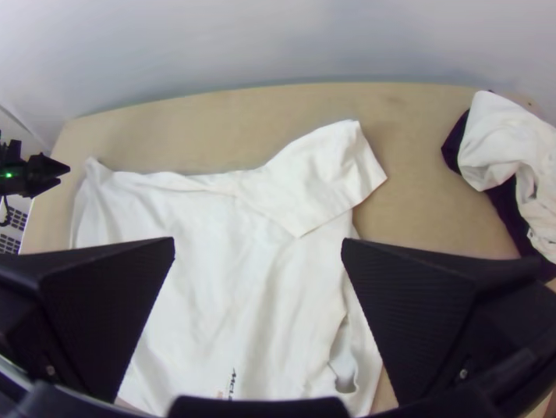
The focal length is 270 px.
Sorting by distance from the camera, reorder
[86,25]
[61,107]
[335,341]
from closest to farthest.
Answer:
[335,341]
[86,25]
[61,107]

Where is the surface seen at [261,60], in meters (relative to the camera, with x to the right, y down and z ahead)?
(-0.027, -0.266, 0.430)

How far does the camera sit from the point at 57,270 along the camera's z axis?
0.142 feet

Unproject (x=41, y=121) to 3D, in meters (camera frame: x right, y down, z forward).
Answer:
(-0.829, -0.278, 0.628)

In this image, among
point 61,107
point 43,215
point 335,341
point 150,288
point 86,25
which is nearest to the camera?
point 150,288

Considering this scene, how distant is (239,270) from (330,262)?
0.12 meters

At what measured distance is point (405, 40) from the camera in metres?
0.35

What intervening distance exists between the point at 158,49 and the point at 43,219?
52.6cm

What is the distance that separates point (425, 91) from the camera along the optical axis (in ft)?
1.17

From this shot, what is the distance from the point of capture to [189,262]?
35.8 centimetres

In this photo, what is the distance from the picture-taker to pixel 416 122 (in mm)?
347

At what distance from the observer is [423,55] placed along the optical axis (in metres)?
0.37

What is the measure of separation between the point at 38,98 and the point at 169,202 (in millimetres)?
647

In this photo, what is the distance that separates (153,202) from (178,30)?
304 mm

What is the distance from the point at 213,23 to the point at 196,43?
0.06 metres

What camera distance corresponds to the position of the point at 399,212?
1.037 ft

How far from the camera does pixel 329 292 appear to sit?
29.8cm

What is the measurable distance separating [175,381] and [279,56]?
21.57 inches

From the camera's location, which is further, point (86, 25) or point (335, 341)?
point (86, 25)

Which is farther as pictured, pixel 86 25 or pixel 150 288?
pixel 86 25

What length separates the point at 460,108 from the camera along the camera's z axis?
33.2 cm

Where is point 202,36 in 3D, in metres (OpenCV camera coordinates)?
(-0.129, -0.297, 0.381)

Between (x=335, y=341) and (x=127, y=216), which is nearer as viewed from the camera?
(x=335, y=341)
